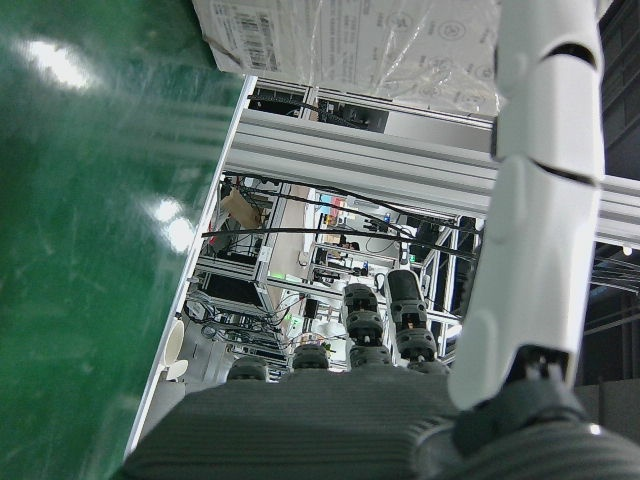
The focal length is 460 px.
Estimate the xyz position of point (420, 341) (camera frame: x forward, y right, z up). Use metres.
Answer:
(0.213, 0.046, -0.045)

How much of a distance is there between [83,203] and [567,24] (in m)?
0.13

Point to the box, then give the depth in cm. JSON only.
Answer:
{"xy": [349, 39], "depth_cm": 19.9}

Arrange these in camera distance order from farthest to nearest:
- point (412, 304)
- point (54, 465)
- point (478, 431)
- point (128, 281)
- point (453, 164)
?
point (453, 164) → point (412, 304) → point (128, 281) → point (54, 465) → point (478, 431)

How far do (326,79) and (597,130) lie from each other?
17.3cm

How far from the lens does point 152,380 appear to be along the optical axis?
0.863ft

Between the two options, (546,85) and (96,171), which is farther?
(96,171)

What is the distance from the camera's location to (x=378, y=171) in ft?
1.50

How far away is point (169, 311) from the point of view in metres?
0.26

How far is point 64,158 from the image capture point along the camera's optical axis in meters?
0.12

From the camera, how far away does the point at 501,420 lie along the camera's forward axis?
6.6cm

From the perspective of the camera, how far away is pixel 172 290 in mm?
255

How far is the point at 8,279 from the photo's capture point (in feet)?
0.37

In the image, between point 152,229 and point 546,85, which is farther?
point 152,229

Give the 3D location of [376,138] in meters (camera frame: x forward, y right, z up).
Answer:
(0.469, 0.056, 0.106)

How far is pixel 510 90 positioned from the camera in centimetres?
7.8

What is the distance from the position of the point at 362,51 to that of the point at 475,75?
5.0cm
